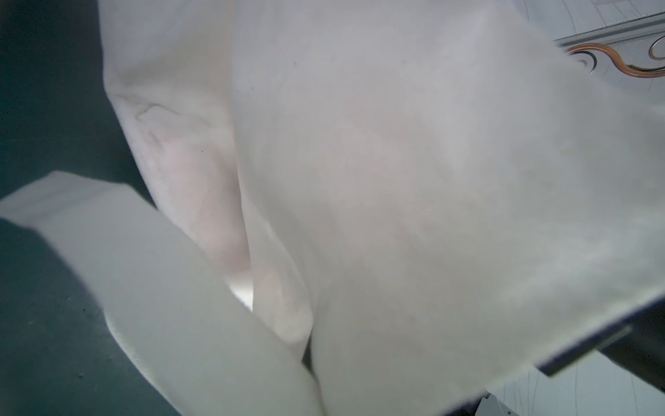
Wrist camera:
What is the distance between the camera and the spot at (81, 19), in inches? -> 6.0 inches
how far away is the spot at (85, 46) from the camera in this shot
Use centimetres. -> 15.5 centimetres
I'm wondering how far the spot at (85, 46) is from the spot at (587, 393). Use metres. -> 0.978 metres
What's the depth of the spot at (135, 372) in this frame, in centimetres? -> 20.5 centimetres
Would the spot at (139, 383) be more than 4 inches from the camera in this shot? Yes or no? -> yes
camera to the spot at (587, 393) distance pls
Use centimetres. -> 52.7 centimetres
